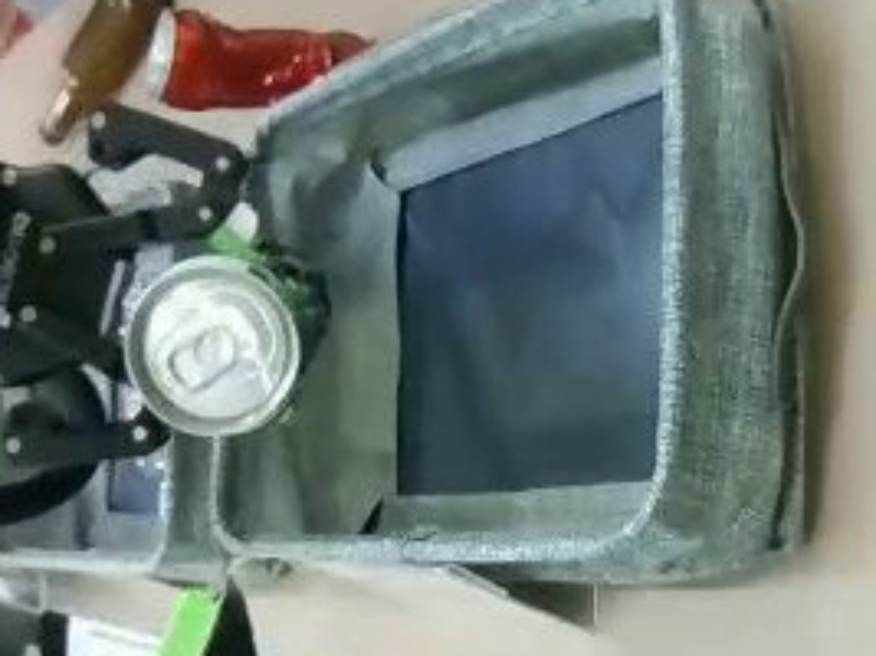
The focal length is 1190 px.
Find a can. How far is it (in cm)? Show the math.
Pixel: (208, 332)
Edges: (196, 257), (231, 434)
Size in the image = √((231 − 196)² + (434 − 257)²) = 180 px
True size ≈ 5.8 cm
Distance from the camera = focal length × true size ÷ size in the image = 1190 × 5.8 ÷ 180 = 38.3 cm
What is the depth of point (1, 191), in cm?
38.5
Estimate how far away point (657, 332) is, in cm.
47.5
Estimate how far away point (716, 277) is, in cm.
39.1
